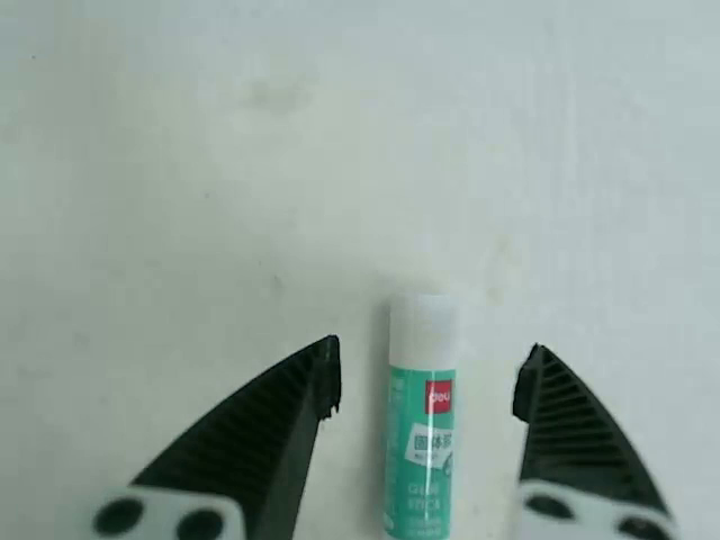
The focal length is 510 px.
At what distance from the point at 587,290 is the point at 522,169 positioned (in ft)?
0.14

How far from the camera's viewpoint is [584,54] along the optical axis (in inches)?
6.14

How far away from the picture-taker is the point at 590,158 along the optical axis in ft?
0.51

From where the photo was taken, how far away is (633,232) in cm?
15.7

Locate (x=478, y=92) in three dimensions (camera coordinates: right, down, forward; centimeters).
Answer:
(3.4, -5.5, 15.7)

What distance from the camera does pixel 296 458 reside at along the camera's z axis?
0.10m

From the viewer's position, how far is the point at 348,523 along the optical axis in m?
0.16

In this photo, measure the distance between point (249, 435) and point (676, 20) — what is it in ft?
0.56

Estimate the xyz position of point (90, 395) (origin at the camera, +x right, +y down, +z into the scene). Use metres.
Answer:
(-0.090, 0.040, 0.163)

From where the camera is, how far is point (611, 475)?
0.278 feet

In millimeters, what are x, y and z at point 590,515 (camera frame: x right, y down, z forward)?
(33, 37, 76)

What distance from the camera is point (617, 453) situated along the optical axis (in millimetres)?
90

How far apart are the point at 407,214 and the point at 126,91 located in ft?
0.32

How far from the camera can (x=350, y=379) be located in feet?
0.52

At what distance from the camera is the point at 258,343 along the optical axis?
0.528ft

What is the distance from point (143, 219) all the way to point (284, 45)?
0.231 ft

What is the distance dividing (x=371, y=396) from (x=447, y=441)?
1.09 inches

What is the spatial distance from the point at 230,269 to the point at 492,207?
0.278 ft
